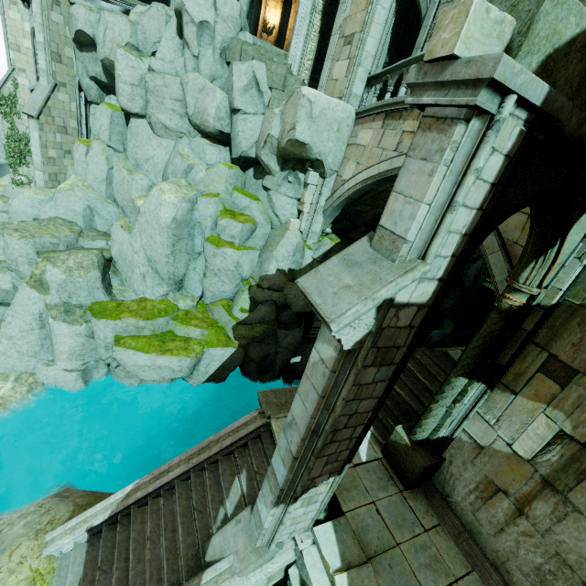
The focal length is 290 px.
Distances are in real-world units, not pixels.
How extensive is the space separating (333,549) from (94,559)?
5.56 meters

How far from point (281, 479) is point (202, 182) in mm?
13183

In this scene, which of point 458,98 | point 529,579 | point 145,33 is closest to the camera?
point 458,98

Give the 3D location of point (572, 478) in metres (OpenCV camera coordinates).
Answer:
(4.49, 2.98, 4.71)

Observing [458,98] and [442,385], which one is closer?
[458,98]

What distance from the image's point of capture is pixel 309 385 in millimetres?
3969

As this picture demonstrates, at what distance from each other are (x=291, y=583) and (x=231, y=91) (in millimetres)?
15812

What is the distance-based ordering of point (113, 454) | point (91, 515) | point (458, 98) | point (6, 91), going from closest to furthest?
point (458, 98) < point (91, 515) < point (113, 454) < point (6, 91)

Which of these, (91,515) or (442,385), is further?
(91,515)

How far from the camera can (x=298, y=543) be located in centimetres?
544

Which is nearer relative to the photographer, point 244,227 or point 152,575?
point 152,575

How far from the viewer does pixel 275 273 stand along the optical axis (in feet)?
45.3

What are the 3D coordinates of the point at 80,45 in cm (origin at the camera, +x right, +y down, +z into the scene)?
(-1067, -1242, 1469)

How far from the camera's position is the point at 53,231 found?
13922 millimetres

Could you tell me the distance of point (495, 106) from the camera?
2.34m

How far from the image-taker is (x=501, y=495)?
18.4ft

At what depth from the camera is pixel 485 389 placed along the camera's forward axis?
5.88 m

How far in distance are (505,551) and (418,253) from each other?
21.2ft

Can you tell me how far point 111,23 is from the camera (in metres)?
13.4

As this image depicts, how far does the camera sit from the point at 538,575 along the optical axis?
5.05 metres

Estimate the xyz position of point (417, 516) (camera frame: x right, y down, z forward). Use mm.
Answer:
(2676, 4829, 6320)

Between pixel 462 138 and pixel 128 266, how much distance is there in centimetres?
1426

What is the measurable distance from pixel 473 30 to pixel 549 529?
722cm
